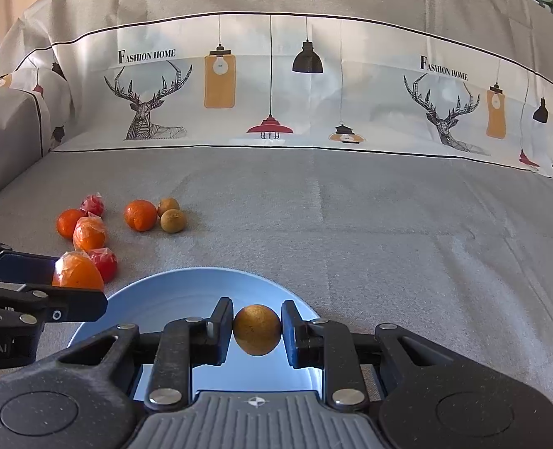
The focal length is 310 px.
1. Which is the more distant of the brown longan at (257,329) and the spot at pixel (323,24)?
It's the spot at pixel (323,24).
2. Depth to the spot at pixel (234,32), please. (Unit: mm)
512 millimeters, roughly.
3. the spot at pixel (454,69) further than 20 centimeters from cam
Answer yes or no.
yes
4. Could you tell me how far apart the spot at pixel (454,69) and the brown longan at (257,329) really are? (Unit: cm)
The distance is about 67.4 centimeters.
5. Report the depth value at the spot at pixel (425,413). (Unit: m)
Roughly 0.048 meters.
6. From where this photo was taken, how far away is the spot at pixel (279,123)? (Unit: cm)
Somewhere near 56.1 centimeters.
